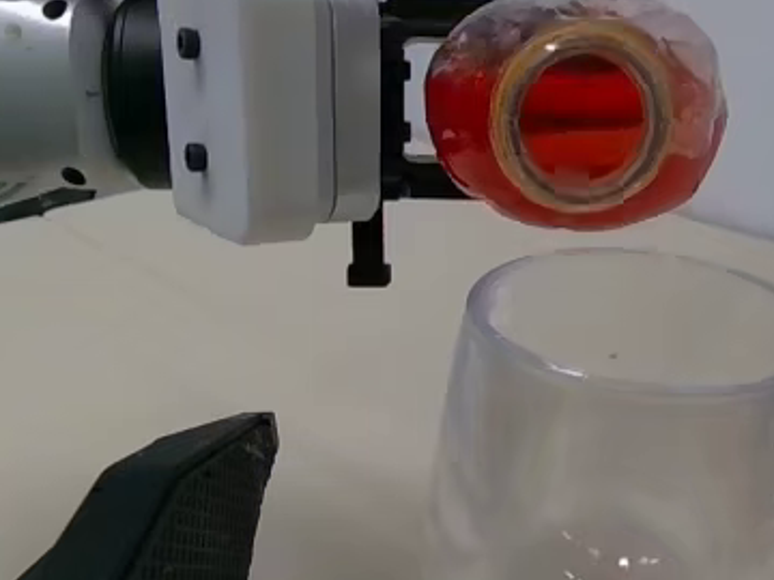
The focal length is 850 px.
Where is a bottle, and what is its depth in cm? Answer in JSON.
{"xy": [575, 106], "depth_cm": 15.2}
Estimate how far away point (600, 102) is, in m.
0.15
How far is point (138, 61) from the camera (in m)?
0.20
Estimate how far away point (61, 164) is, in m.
0.21
